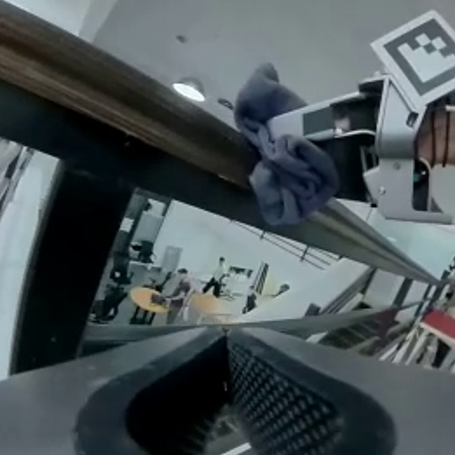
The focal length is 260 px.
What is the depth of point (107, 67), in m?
0.166
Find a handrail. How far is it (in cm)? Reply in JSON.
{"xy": [60, 72], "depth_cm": 14.7}
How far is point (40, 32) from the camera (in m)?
0.134
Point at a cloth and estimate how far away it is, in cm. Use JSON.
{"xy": [281, 162], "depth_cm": 23.3}
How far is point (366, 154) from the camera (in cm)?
23.0
